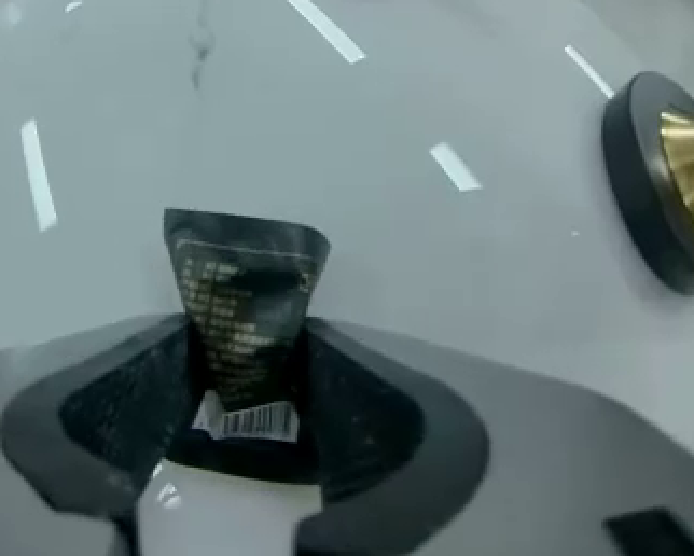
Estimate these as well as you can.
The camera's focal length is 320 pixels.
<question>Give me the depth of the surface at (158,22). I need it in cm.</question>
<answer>12.0 cm</answer>
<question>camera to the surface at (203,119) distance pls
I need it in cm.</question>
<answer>12.3 cm</answer>
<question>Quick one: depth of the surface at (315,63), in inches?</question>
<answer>5.4 in</answer>
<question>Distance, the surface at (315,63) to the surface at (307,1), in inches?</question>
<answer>2.0 in</answer>
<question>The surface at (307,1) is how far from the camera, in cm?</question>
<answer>13.9 cm</answer>
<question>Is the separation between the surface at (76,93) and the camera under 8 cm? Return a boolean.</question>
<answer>False</answer>
